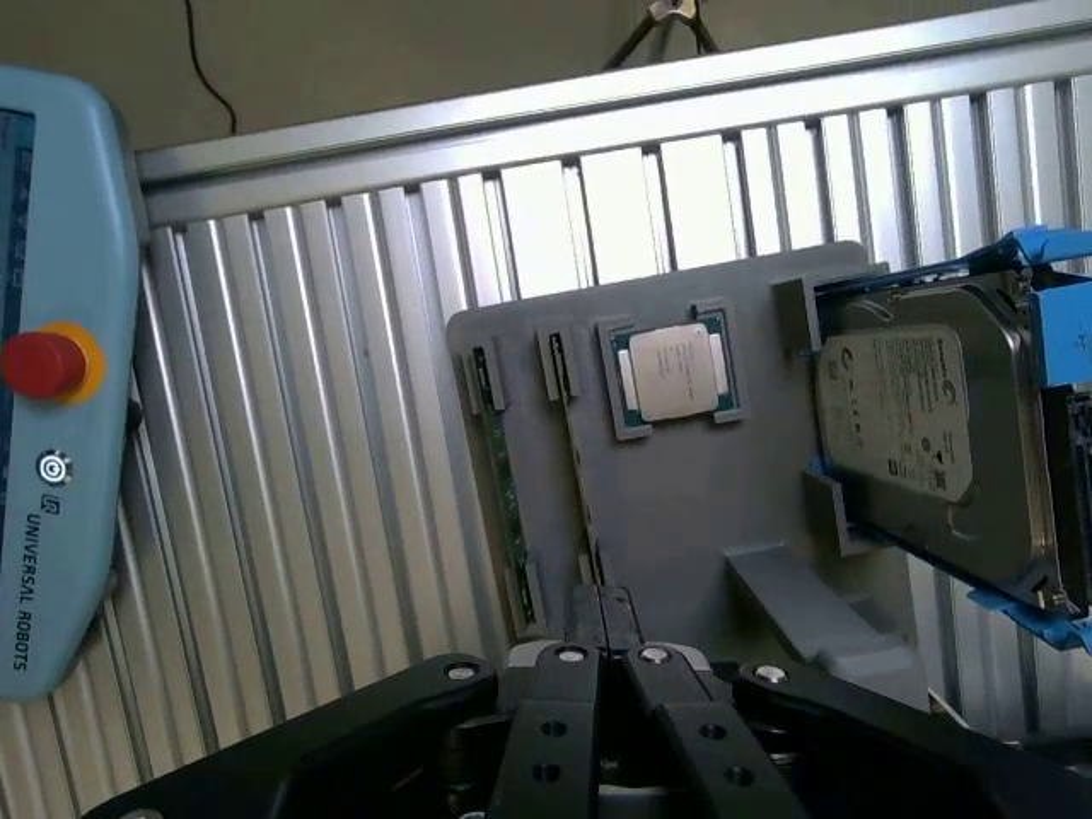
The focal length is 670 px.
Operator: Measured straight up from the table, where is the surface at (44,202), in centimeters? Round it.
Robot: ~5 cm
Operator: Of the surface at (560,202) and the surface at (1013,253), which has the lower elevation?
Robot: The surface at (560,202)
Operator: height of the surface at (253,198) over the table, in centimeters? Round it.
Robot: ~0 cm
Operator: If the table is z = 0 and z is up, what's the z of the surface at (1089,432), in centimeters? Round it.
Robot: ~16 cm
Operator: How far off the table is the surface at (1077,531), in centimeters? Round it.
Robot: ~16 cm
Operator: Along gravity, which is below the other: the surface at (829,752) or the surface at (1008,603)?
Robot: The surface at (1008,603)
